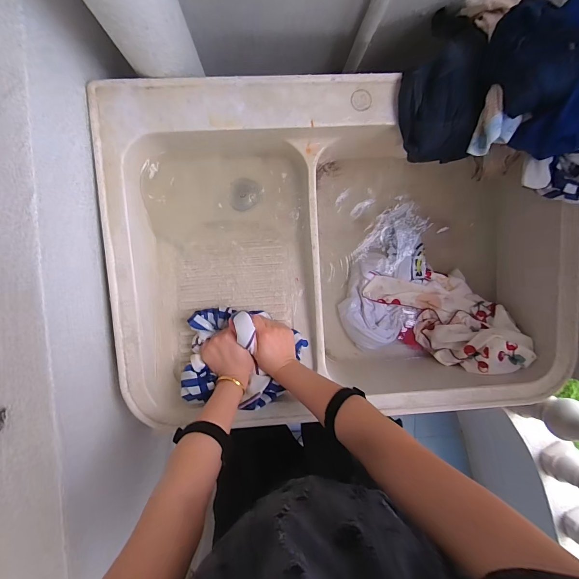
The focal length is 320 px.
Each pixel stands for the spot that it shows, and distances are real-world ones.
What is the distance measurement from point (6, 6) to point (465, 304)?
884 millimetres

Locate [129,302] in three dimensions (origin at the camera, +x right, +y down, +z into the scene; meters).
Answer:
(-0.275, 0.022, 0.548)

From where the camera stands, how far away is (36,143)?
402 mm

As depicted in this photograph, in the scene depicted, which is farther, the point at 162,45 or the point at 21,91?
the point at 162,45

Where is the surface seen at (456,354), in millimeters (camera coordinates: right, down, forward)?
(363, 141, 697)

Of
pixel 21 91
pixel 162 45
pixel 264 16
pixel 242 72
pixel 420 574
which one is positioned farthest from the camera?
pixel 242 72

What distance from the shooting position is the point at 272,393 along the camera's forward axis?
22.55 inches

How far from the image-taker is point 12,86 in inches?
15.24

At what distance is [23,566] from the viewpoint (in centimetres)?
44.9

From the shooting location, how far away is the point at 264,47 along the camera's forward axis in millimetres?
647

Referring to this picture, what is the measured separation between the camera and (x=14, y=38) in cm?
38.3

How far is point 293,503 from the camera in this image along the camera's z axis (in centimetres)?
32.0

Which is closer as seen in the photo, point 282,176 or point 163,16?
point 163,16

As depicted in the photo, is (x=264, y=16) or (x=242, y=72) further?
(x=242, y=72)

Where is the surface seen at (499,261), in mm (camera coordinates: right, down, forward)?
(471, -63, 719)

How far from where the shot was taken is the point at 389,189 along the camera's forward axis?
73.6 centimetres

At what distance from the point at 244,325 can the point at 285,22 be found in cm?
55.4

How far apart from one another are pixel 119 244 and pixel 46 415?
0.269 m

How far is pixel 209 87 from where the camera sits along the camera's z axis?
0.517 meters

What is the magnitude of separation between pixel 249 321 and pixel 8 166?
0.377 m

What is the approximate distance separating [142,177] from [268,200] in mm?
235

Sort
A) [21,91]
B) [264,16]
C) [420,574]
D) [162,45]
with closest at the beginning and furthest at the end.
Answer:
[420,574] < [21,91] < [162,45] < [264,16]

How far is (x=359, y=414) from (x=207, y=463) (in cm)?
20.4
